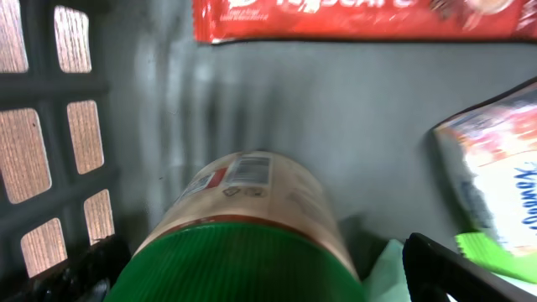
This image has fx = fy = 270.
**Pushing the black-and-white barcode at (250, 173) over toward the packet at (487, 137): right or left, camera view?**
right

**Which way, left or right in the image, would the packet at (487, 137) be shoved if the black-and-white barcode were pushed straight into it?**
right

